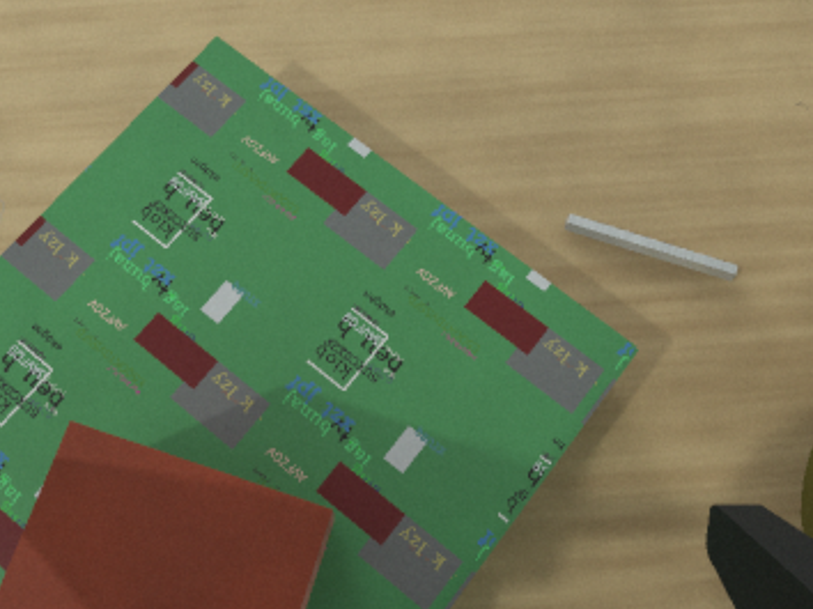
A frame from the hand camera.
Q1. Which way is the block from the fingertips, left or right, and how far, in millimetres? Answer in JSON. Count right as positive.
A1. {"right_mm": -26}

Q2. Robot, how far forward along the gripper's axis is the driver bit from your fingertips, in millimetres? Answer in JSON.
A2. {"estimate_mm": 114}

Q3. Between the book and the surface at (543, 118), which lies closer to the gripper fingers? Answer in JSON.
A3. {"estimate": "book"}

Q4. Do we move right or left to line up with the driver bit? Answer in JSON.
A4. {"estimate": "right"}

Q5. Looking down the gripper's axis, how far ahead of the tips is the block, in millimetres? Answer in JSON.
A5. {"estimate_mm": 9}

